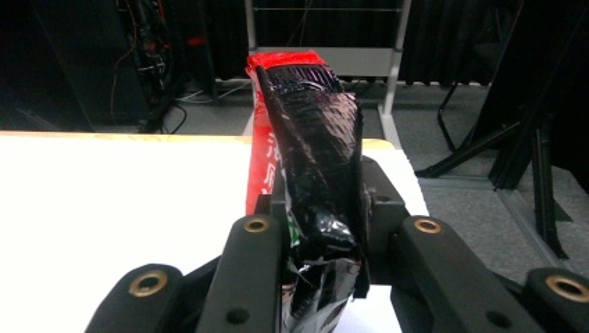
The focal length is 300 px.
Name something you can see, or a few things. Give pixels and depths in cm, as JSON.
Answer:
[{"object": "packet", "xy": [310, 167], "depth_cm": 8.3}]

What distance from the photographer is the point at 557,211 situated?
1165mm

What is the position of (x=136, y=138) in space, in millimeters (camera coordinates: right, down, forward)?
(-242, -43, 462)

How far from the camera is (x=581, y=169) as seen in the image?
43.10 inches

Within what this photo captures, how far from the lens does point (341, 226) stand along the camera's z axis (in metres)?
0.072

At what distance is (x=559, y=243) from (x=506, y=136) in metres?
0.425

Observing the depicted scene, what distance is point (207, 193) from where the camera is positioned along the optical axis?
353mm

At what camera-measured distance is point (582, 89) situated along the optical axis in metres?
1.020

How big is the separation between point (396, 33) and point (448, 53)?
768 millimetres

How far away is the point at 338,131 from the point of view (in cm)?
9.3

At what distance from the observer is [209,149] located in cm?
42.9

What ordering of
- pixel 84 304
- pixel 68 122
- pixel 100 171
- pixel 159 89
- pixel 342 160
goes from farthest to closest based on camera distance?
pixel 159 89 → pixel 68 122 → pixel 100 171 → pixel 84 304 → pixel 342 160

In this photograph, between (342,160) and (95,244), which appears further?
(95,244)

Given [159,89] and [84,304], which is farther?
[159,89]

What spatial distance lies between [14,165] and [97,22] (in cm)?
121.3

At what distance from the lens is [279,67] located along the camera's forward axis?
131 millimetres

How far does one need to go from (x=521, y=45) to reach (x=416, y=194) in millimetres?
1075

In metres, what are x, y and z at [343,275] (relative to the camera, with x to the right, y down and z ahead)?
(0.012, 0.027, 0.075)
